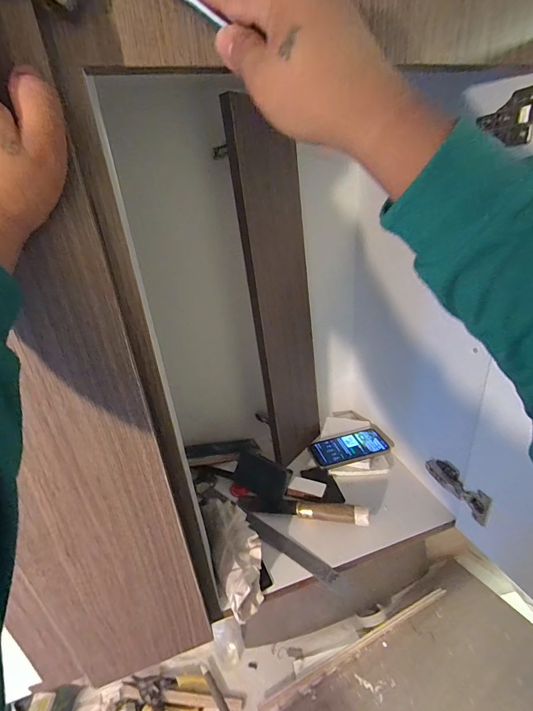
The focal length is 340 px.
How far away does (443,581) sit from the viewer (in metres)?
1.008

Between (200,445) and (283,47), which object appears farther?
(200,445)

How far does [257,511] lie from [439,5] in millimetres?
748

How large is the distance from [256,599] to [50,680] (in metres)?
0.285

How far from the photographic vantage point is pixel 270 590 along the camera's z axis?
0.527 m

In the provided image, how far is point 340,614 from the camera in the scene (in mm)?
999

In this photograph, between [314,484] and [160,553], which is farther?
[314,484]

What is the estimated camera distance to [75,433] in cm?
30.6

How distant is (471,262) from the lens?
8.40 inches

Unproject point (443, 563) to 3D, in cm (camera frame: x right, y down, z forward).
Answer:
(54.6, 64.1, 104.5)

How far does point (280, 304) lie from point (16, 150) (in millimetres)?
494

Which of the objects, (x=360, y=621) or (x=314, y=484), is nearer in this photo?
(x=314, y=484)

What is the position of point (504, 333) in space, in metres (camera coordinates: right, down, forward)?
(0.156, -0.014, 0.222)

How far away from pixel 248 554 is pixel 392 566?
0.745m

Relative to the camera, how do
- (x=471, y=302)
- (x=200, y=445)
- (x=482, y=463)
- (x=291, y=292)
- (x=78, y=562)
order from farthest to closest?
(x=200, y=445) → (x=291, y=292) → (x=482, y=463) → (x=78, y=562) → (x=471, y=302)

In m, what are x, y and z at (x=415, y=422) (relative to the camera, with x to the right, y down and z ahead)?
(0.294, 0.133, 0.671)

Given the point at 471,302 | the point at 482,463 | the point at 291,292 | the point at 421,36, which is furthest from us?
the point at 291,292

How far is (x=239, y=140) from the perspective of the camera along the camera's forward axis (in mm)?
509

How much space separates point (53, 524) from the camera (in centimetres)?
33.5

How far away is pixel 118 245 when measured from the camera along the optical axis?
279 mm

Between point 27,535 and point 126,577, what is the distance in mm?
124

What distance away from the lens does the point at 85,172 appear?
0.834 feet

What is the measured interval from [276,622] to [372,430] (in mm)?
696
